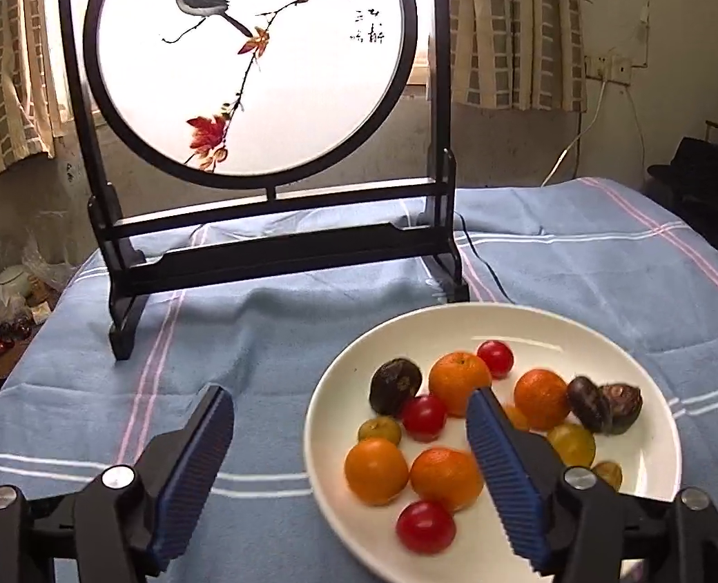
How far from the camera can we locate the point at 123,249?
0.388 metres

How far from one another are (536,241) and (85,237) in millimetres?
1147

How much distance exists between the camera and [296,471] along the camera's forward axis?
0.262 meters

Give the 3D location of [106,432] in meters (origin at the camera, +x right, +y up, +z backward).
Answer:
(-0.197, -0.111, -0.277)

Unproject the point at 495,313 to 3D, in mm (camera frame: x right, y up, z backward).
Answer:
(116, -19, -349)

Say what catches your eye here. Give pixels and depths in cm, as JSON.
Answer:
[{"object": "round painted screen", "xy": [255, 40], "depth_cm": 31.1}]

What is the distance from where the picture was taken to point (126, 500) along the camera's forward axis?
66mm

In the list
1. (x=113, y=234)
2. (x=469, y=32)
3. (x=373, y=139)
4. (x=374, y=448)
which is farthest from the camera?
(x=373, y=139)

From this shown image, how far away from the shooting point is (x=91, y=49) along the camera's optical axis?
0.261 m

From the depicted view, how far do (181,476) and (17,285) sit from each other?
1210 mm

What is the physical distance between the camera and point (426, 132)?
106.4 centimetres

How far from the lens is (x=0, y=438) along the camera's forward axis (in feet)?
0.808

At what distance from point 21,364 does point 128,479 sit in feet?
1.293

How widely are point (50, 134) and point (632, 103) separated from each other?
1.702m

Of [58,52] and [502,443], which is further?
[58,52]

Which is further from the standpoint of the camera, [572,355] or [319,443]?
[572,355]

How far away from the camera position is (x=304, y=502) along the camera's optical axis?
9.51 inches

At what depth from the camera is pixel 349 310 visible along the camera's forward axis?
1.372 ft
